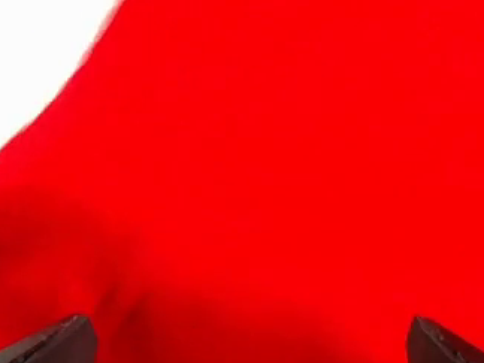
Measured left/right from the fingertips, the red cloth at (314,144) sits 22 millimeters right.
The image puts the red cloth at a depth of 236 millimeters.
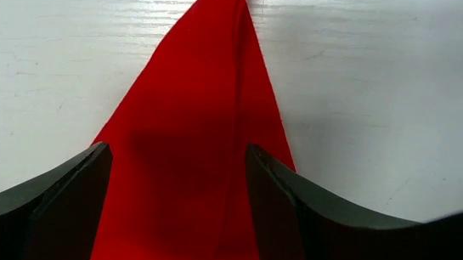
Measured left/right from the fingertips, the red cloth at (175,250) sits 2 millimeters left.
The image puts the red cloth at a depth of 180 millimeters.
